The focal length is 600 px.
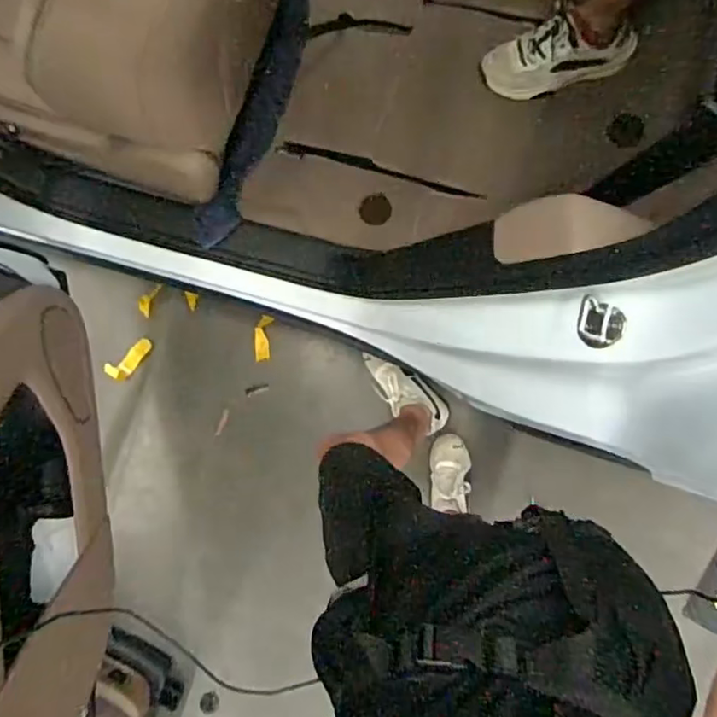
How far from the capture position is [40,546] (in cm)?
100.0

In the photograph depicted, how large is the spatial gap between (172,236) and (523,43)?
2.360ft

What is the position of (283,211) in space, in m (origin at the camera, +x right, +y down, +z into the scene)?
(-0.142, -0.281, 1.146)

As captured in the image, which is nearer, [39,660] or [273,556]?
[39,660]

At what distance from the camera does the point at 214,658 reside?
1.42 meters

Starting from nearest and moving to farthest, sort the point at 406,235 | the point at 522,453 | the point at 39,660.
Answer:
1. the point at 39,660
2. the point at 406,235
3. the point at 522,453

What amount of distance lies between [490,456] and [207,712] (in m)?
0.94

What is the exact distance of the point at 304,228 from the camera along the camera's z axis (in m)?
1.17

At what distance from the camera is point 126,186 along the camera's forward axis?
3.451 ft

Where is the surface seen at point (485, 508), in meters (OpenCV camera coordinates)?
(0.308, 0.364, 1.461)

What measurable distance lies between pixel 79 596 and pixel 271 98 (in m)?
0.92

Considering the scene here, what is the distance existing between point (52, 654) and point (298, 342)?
87.2cm

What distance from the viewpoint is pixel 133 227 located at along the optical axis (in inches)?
43.16

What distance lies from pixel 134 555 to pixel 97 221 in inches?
31.61

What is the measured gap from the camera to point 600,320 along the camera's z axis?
0.66 metres

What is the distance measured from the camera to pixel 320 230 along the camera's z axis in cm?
116.8

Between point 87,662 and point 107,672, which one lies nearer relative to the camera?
point 87,662

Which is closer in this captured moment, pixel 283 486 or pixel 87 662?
pixel 87 662

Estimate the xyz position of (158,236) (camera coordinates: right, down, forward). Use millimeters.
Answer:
(-371, -227, 1116)

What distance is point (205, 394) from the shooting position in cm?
150.0

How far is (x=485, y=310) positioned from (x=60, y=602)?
29.94 inches

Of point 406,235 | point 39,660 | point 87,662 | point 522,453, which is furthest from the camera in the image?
point 522,453

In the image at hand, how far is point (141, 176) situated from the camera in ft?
3.35
